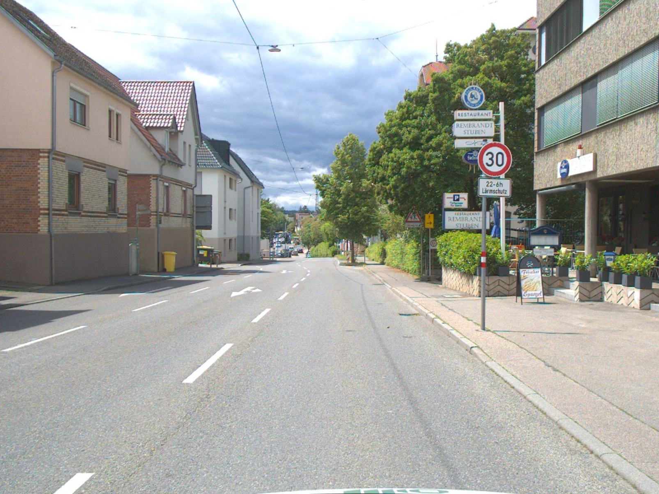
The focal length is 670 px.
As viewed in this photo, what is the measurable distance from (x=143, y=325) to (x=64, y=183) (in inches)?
526

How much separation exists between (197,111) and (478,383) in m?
39.3

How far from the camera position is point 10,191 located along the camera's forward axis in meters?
23.3

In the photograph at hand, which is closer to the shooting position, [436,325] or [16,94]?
[436,325]

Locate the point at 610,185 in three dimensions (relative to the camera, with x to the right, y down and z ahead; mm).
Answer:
(9914, -2059, 22989)

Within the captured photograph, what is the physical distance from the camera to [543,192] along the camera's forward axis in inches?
976

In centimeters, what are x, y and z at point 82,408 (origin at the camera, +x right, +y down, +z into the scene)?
(-234, 146, 643)

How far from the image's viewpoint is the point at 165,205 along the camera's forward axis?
39112 millimetres

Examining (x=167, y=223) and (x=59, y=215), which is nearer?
(x=59, y=215)

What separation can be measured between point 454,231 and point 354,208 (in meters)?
32.2

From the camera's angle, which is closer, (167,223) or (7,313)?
(7,313)

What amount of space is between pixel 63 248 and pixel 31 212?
5.44 ft

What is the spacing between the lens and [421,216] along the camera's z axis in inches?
1201

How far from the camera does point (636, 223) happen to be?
21.5 metres

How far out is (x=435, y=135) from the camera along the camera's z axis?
1101 inches

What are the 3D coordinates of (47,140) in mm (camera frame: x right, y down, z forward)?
(-9619, -3448, 23193)

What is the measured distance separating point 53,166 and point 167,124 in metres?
15.4

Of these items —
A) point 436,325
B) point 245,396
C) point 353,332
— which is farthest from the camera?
point 436,325

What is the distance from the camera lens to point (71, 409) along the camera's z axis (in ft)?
21.3

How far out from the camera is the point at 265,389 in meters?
7.36

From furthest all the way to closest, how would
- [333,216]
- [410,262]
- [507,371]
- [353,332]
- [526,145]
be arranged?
[333,216] → [410,262] → [526,145] → [353,332] → [507,371]

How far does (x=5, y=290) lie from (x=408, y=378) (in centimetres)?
1790

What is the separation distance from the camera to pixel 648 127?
16229mm
